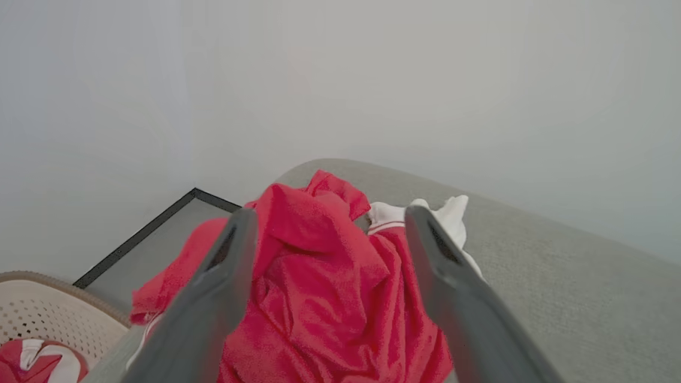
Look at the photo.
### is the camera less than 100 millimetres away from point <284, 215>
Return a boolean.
False

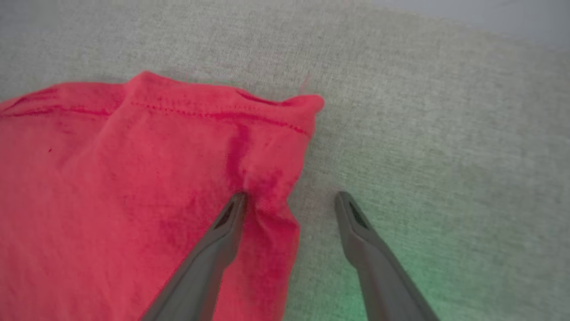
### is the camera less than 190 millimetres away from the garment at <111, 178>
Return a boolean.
True

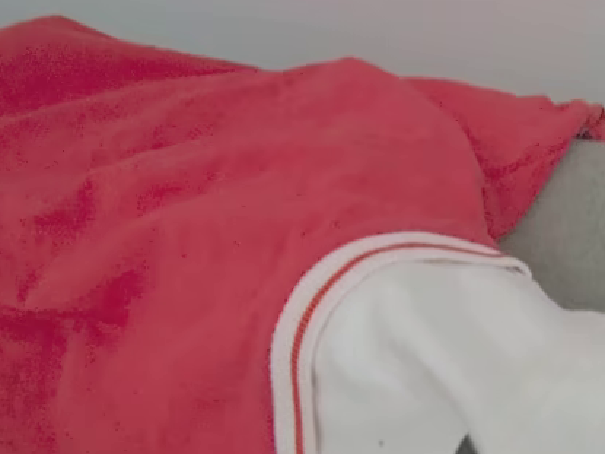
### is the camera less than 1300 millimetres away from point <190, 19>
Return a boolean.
True

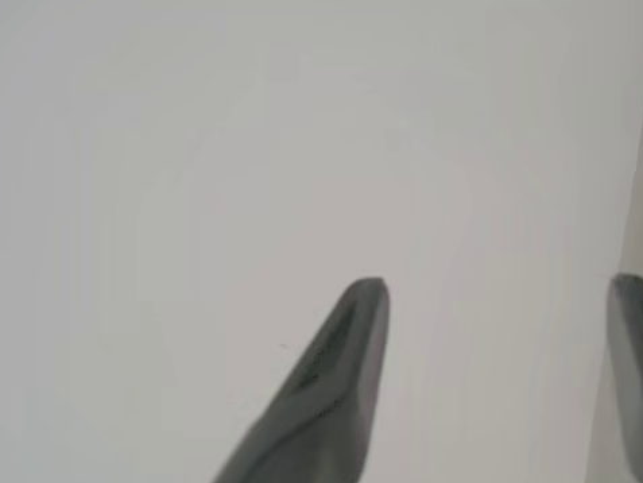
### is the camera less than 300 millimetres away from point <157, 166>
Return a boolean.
False

